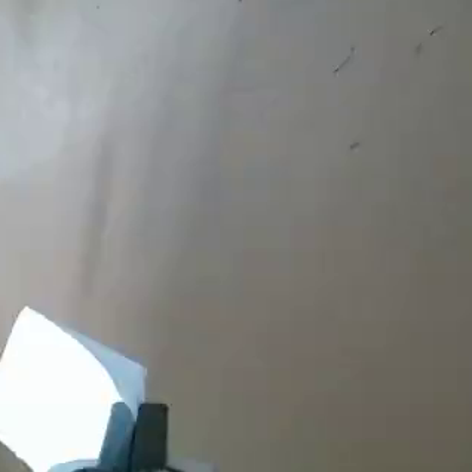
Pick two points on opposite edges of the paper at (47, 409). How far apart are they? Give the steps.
Real size ≈ 4.2 cm
Edges: (18, 456), (91, 341)
Size in pixels = √((91 - 18)² + (456 - 341)²) = 136 px
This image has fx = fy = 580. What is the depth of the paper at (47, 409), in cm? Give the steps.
Distance = focal length × real size / size in pixels = 580 × 4.2 / 136 = 17.9 cm
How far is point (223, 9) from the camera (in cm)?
41.2
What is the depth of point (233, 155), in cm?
45.0
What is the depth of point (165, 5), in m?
0.427
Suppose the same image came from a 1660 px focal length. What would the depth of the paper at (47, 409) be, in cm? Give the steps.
Distance = focal length × real size / size in pixels = 1660 × 4.2 / 136 = 51.3 cm
